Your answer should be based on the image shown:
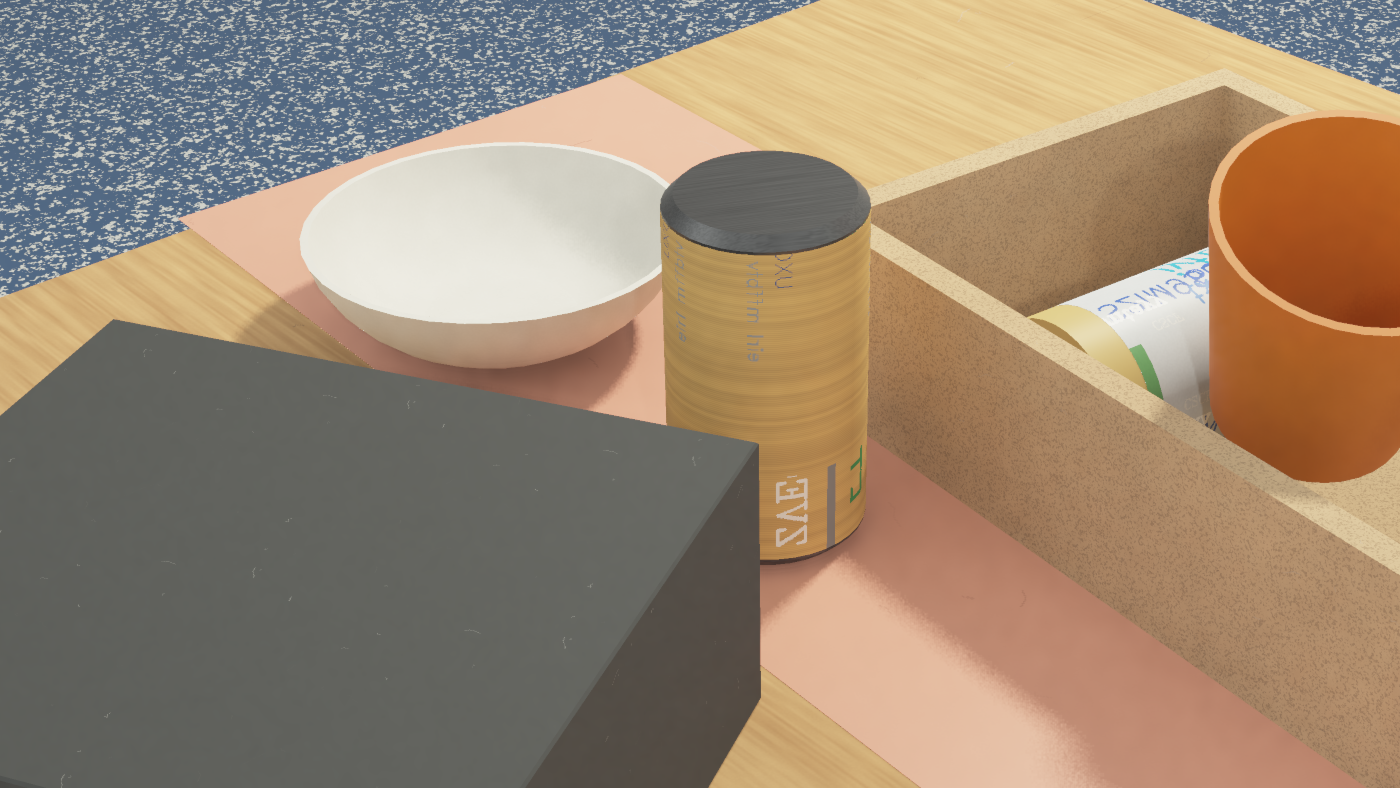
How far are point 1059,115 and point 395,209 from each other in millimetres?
309

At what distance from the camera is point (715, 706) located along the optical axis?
2.353 feet

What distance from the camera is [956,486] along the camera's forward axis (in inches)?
33.41

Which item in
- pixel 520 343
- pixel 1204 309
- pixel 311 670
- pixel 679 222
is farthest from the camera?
pixel 520 343

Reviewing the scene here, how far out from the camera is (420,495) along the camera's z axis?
2.267 ft

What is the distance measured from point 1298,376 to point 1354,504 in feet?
0.357

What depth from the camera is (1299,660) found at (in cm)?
72.7

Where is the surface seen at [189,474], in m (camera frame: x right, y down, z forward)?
(-0.143, 0.023, 0.702)

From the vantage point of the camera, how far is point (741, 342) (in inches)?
30.40

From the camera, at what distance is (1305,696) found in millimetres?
730

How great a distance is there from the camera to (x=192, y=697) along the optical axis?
61.6 cm

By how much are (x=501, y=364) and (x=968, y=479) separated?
178 mm

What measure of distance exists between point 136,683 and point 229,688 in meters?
0.024

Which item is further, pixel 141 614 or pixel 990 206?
pixel 990 206

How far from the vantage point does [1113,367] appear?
31.80 inches

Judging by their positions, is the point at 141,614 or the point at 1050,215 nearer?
the point at 141,614

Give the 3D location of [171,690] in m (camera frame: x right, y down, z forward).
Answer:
(-0.131, 0.073, 0.619)
